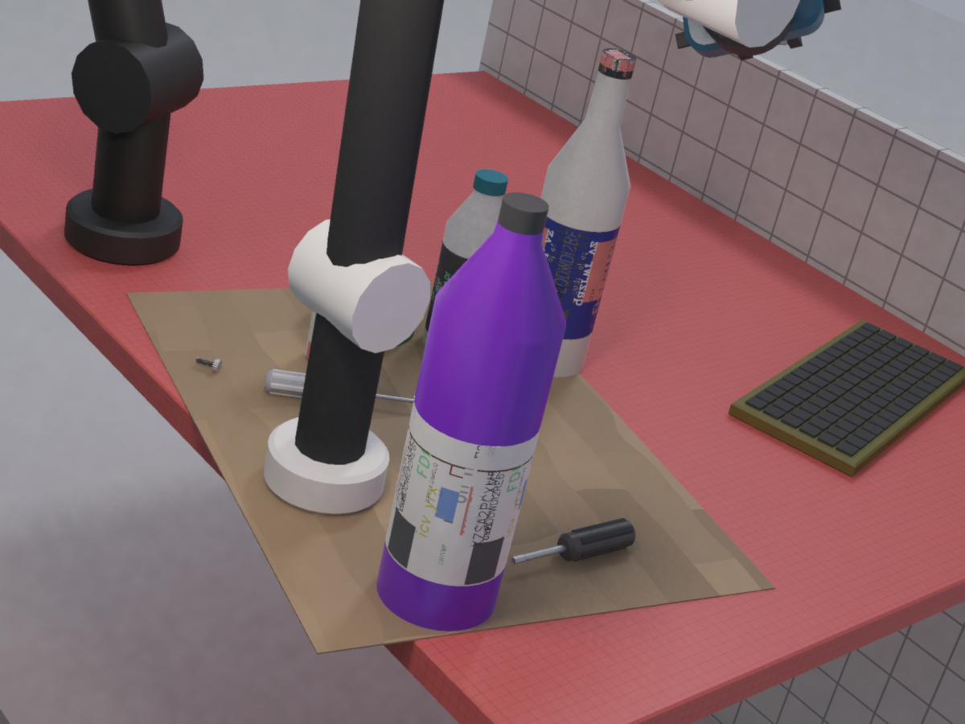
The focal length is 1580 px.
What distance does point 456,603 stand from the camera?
1.10 meters

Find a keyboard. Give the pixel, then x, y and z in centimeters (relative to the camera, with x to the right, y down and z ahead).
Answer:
[851, 396], at (35.5, 3.4, 152.3)

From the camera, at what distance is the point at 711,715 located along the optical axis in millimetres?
2089

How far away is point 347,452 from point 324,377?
2.62 inches

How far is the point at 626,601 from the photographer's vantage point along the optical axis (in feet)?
3.89

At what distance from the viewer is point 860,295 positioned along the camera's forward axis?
1790 mm

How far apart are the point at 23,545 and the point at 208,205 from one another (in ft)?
2.31

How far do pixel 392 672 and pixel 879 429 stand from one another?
822mm

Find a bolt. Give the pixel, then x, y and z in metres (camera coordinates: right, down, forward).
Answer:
(210, 364), at (-0.233, 0.002, 1.353)

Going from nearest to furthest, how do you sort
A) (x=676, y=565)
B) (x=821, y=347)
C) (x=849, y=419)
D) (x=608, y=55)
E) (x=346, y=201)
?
1. (x=346, y=201)
2. (x=676, y=565)
3. (x=608, y=55)
4. (x=849, y=419)
5. (x=821, y=347)

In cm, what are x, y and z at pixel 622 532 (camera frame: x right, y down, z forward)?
(10.8, 13.2, 122.7)

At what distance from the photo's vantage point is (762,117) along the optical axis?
185.8cm

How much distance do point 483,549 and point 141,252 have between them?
57.1cm

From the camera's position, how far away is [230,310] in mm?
1458

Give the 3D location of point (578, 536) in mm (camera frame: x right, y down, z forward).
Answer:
(73, 133, 1207)

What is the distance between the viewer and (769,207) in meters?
1.87

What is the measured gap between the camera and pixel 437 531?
1.07m

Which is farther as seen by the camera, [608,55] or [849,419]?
[849,419]

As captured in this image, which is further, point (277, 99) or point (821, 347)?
point (277, 99)
